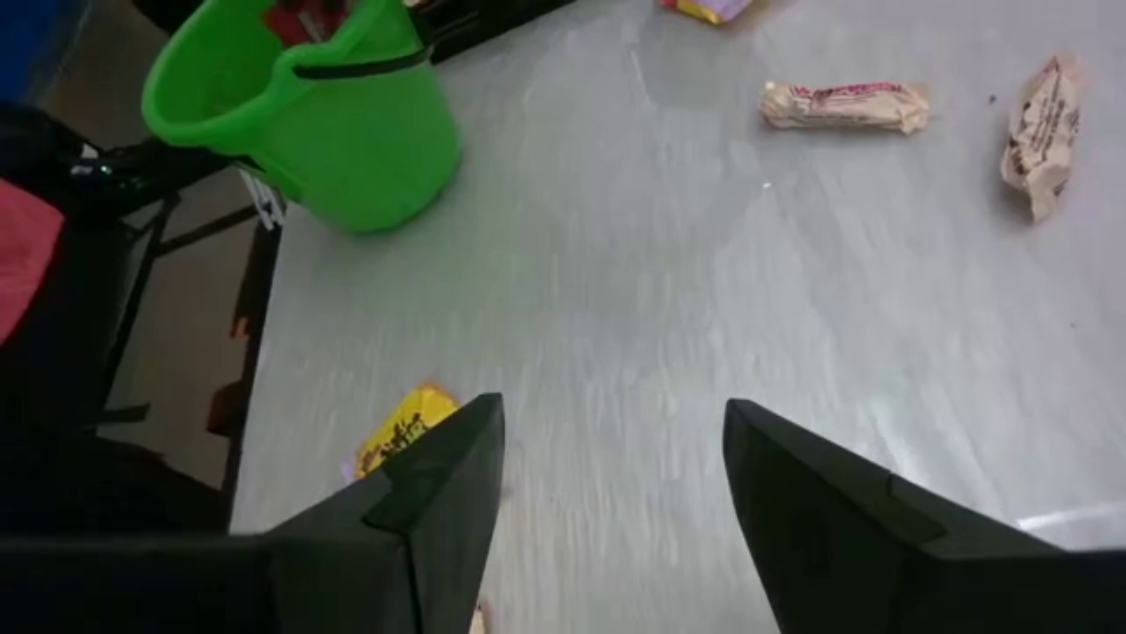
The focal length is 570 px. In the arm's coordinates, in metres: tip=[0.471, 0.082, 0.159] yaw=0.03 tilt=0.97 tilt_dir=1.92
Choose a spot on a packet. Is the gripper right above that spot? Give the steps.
Packet: pixel (1045, 117)
Where the gripper would land: (749, 544)
Gap right in the picture ≈ 0.156 m
Gap up in the picture ≈ 0.165 m
Picture right, in the arm's axes = (cos(yaw), sin(yaw)) = (cos(0.03), sin(0.03)) = (1.000, 0.030)
Picture up, in the arm's axes = (-sin(yaw), cos(yaw)) = (-0.030, 1.000)
Move = gap right × picture right + gap up × picture up = 0.156 × (1.000, 0.030) + 0.165 × (-0.030, 1.000) = (0.151, 0.170) m
New position = tip + move = (0.471, 0.082) + (0.151, 0.170) = (0.622, 0.252) m
Length of the move = √(0.151² + 0.170²) = 0.227 m
Lined up (within 0.02 m)? 0.227 ≥ 0.02, so no
